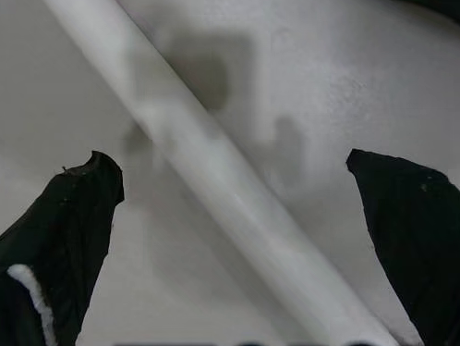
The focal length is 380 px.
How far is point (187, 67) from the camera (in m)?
0.170
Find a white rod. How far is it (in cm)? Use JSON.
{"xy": [166, 120], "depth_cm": 15.3}
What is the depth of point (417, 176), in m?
0.079
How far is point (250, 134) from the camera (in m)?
0.172
